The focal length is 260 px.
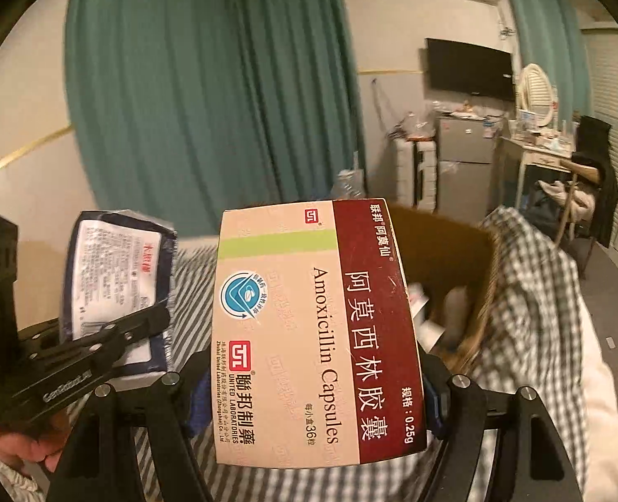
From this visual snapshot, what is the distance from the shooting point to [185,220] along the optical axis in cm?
134.3

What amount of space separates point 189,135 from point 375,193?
5.058 ft

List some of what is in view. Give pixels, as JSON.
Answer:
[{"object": "checked bed", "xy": [536, 294]}]

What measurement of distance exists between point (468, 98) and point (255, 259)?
2.18 m

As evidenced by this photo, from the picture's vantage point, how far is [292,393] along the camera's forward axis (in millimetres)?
76

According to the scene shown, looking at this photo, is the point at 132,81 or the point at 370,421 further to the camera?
the point at 132,81

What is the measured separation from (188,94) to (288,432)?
1.73 m

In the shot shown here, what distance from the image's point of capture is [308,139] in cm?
207.2

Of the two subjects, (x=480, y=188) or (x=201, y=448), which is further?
(x=480, y=188)

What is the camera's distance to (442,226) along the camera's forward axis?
35.8 cm

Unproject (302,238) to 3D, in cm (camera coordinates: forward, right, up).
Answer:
(10.2, -0.3, 0.5)

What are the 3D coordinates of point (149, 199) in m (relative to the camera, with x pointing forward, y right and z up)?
(1.090, -0.800, 0.265)

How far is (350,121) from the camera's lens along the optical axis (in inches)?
74.51

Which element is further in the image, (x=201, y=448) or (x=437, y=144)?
(x=437, y=144)

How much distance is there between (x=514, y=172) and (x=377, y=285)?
6.622 feet

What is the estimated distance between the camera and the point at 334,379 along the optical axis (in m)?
0.08

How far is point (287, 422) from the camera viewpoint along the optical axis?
0.234 ft

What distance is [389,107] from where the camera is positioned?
5.606 feet
